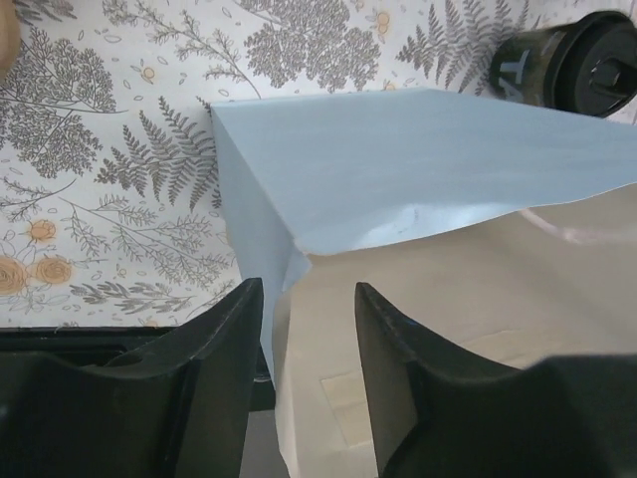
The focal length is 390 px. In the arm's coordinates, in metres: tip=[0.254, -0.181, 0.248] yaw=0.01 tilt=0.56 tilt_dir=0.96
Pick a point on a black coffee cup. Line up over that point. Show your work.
Black coffee cup: pixel (573, 67)
Where the gripper would land: (222, 161)
Offset right in the image ≈ 0.255 m
Offset up in the image ≈ 0.077 m
Image right, in the arm's axes = (cos(yaw), sin(yaw)) = (cos(0.01), sin(0.01)) = (1.000, 0.010)
Image up, in the arm's axes = (-sin(yaw), cos(yaw)) = (-0.010, 1.000)
Move = offset right × image right + offset up × image up = 0.255 × (1.000, 0.010) + 0.077 × (-0.010, 1.000) = (0.254, 0.080) m
Target = tip + move = (0.254, -0.181) + (0.254, 0.080) = (0.508, -0.101) m
Length of the move = √(0.254² + 0.080²) = 0.266 m
Lined up to begin with (within 0.02 m)? 0.266 ≥ 0.02, so no
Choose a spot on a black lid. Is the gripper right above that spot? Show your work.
Black lid: pixel (595, 84)
Where the gripper would land: (222, 161)
Offset right in the image ≈ 0.282 m
Offset up in the image ≈ 0.065 m
Image right, in the arm's axes = (cos(yaw), sin(yaw)) = (cos(0.01), sin(0.01)) = (1.000, 0.010)
Image up, in the arm's axes = (-sin(yaw), cos(yaw)) = (-0.010, 1.000)
Move = offset right × image right + offset up × image up = 0.282 × (1.000, 0.010) + 0.065 × (-0.010, 1.000) = (0.281, 0.068) m
Target = tip + move = (0.254, -0.181) + (0.281, 0.068) = (0.535, -0.113) m
Length of the move = √(0.281² + 0.068²) = 0.289 m
Lined up (within 0.02 m)? 0.289 ≥ 0.02, so no
